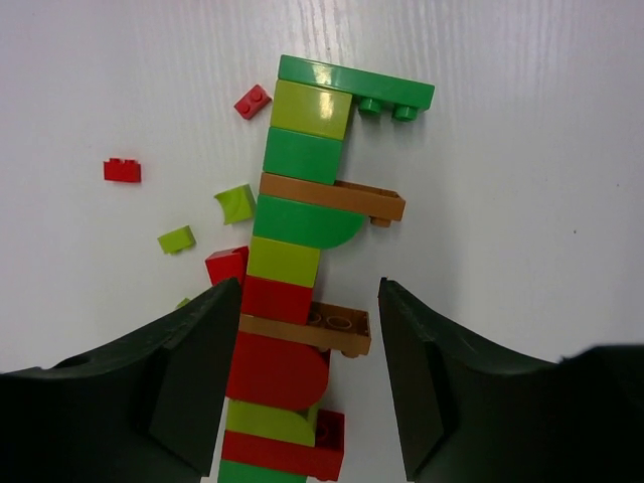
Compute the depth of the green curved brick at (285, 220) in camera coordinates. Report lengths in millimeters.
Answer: The depth is 174 mm.
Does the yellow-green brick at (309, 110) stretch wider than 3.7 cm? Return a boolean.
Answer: False
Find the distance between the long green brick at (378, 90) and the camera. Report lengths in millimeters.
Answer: Close to 159 mm.
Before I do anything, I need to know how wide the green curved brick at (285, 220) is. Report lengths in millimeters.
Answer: Roughly 19 mm.
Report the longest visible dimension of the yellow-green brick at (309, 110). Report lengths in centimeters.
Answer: It measures roughly 3.1 cm.
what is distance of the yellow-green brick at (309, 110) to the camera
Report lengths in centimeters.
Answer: About 16.2 cm from the camera.
